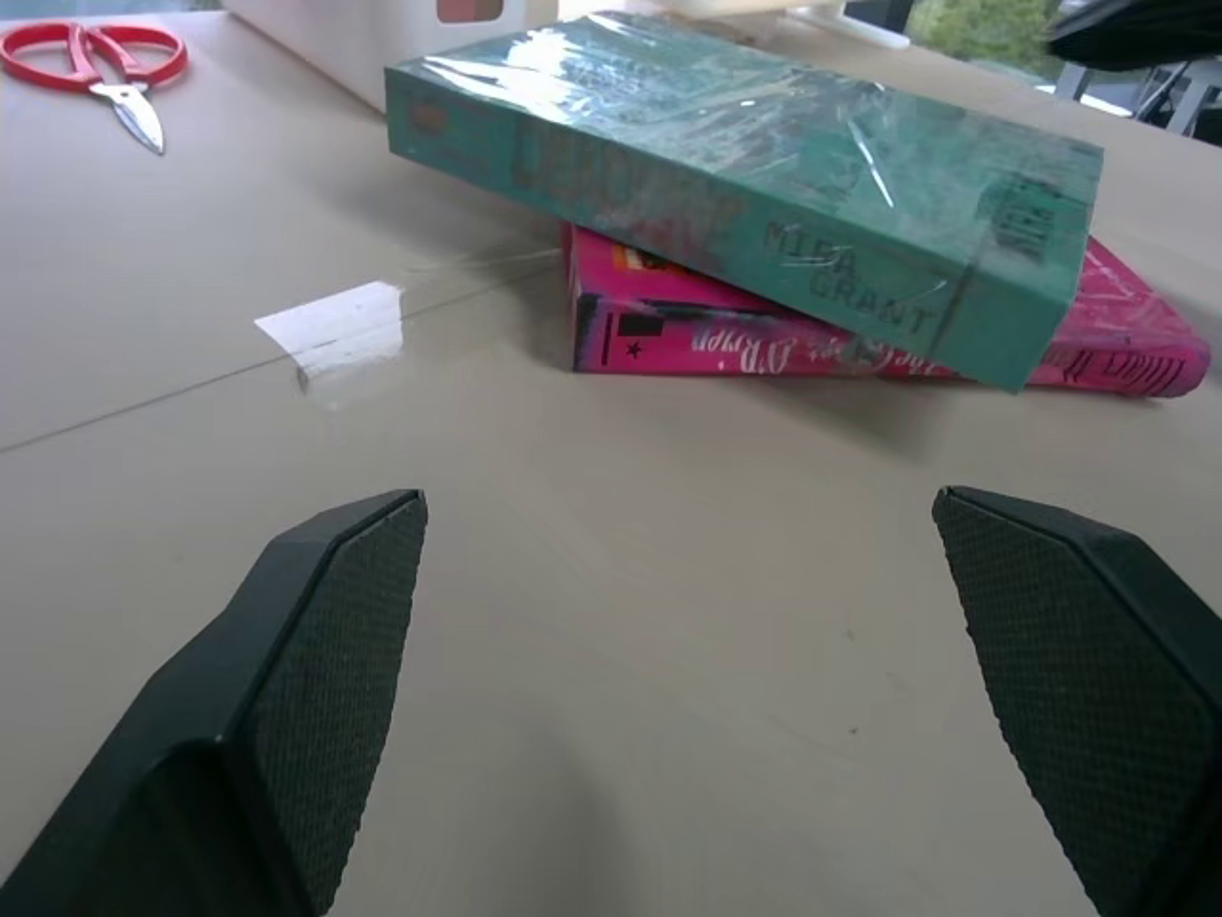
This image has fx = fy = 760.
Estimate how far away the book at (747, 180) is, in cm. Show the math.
True size ≈ 22.8 cm
Opposite edges: (385, 76), (1077, 275)
Size in pixels = √((1077 − 385)² + (275 − 76)²) = 720 px
Depth = focal length × true size / size in pixels = 760 × 22.8 / 720 = 24.1 cm
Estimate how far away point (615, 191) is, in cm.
24.1
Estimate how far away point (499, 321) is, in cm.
25.9
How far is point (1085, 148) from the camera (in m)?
0.284
